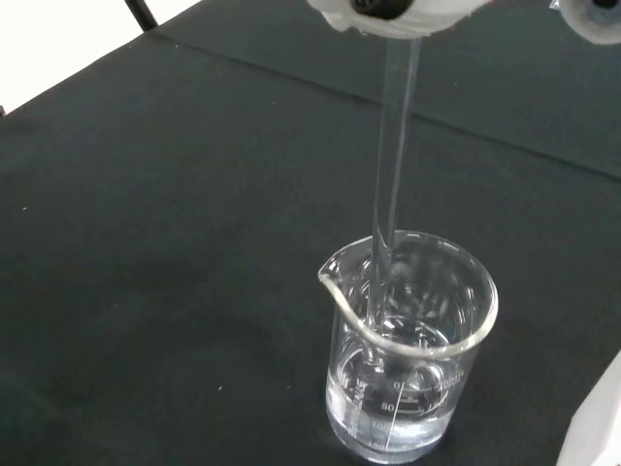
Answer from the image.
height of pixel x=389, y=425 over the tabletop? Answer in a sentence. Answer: Relative to the tabletop, the height of pixel x=389, y=425 is 1.3 inches.
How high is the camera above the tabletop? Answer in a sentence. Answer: The camera is 11.3 inches above the tabletop.
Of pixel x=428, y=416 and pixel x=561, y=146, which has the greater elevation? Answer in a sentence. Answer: The one that's higher is pixel x=428, y=416.
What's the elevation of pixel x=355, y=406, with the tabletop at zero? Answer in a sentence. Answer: Relative to the tabletop, the height of pixel x=355, y=406 is 1.5 inches.
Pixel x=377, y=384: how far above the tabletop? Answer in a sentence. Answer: Measured up from the tabletop, pixel x=377, y=384 is at 2.4 inches.
